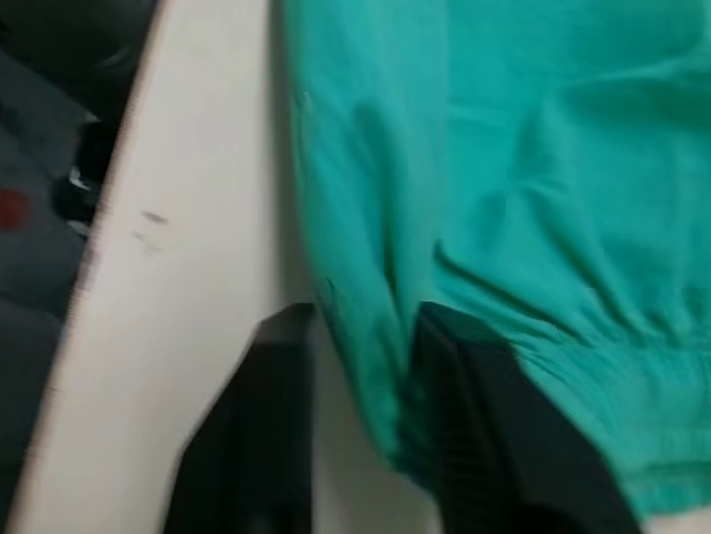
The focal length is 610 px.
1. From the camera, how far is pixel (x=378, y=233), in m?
0.104 m.
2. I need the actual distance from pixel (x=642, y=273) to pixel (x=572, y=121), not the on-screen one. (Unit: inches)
1.4 in.
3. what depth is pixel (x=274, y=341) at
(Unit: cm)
8.1 cm.
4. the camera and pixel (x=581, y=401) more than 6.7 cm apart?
Yes.
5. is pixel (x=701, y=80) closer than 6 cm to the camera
No.
